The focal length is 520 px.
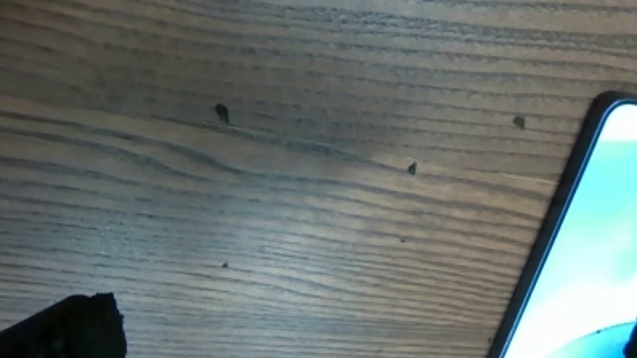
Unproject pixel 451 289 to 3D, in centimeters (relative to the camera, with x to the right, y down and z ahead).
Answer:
(5.6, 4.6, 21.6)

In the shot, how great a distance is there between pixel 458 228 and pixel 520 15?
8.3 cm

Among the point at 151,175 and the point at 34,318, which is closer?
the point at 34,318

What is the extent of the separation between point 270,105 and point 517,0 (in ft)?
0.286

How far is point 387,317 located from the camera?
217 mm

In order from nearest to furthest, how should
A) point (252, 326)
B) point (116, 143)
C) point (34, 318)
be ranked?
point (34, 318), point (116, 143), point (252, 326)

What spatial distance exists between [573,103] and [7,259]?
0.658 ft

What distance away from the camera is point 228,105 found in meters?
0.163

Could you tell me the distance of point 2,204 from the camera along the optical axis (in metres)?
0.167

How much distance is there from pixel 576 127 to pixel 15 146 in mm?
189

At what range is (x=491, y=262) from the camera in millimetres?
213

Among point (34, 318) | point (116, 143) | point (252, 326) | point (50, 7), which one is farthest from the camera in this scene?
point (252, 326)

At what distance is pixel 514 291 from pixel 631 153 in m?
0.076

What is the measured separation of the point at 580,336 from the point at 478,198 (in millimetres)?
94

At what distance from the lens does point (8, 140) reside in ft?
0.517

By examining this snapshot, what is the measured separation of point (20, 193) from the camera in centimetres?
16.6

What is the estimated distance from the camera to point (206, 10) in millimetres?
149

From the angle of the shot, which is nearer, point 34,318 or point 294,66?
point 34,318

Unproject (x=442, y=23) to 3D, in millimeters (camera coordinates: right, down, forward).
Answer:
(40, -50, 161)

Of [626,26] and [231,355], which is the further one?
[231,355]

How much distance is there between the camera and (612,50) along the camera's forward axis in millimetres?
176

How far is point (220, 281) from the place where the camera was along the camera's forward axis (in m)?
0.194

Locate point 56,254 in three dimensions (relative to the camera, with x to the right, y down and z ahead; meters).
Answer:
(-0.085, 0.024, 0.178)
